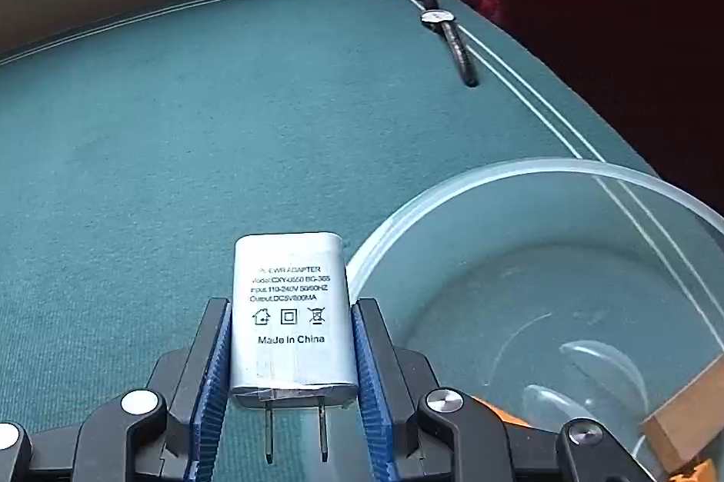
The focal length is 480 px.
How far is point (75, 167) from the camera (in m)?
0.31
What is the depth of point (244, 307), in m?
0.11
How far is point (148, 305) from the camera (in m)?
0.22
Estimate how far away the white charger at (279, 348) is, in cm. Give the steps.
Actual size ≈ 2.8 cm
Endpoints: (231, 350), (353, 345)
Size in the image = √((353 - 231)² + (350 - 345)²) = 122 px
Depth = focal length × actual size / size in the image = 480 × 2.8 / 122 = 11.0 cm
